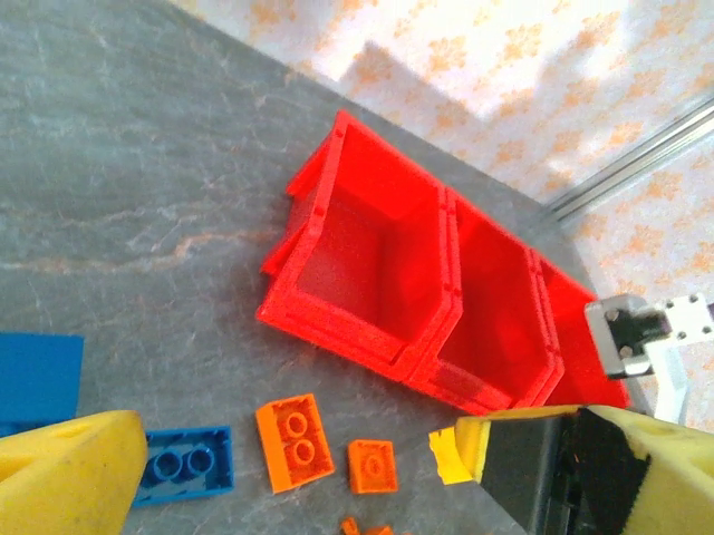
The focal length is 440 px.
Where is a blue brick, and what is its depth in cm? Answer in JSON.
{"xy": [185, 468], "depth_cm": 21.3}
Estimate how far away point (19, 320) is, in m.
0.22
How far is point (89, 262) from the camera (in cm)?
25.4
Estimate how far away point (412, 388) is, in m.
0.36
